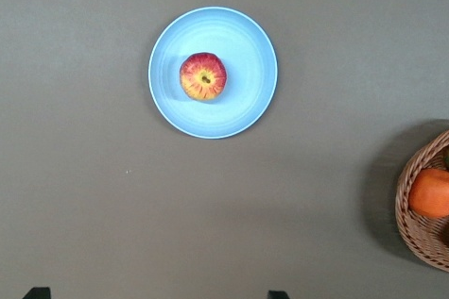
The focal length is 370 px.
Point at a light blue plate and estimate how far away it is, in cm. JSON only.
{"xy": [222, 32], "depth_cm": 56.8}
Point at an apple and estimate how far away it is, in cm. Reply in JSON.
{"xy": [201, 71], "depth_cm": 52.7}
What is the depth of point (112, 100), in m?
0.606
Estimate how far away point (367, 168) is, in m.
0.617
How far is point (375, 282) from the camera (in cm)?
66.1
